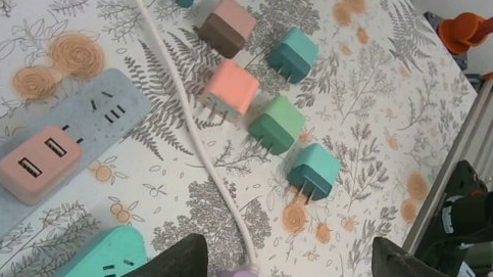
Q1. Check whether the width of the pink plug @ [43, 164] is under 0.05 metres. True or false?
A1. true

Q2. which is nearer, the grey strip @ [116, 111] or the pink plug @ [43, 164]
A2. pink plug

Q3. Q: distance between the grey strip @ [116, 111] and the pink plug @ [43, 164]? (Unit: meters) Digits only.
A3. 0.088

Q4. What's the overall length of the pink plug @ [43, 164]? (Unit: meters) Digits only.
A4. 0.045

